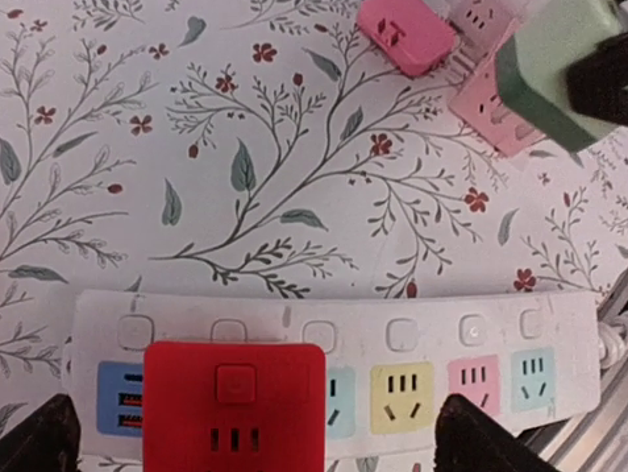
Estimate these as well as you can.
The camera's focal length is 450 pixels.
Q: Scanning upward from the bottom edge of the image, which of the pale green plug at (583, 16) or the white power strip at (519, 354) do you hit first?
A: The white power strip.
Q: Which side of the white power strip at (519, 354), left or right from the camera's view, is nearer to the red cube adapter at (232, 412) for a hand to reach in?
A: Left.
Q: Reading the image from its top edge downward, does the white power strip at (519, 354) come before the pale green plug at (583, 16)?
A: No.
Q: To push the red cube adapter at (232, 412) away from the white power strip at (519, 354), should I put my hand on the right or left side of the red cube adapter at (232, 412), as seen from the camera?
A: Right.
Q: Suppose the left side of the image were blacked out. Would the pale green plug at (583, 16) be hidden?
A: No.
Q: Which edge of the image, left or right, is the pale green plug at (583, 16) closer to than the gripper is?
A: Right.
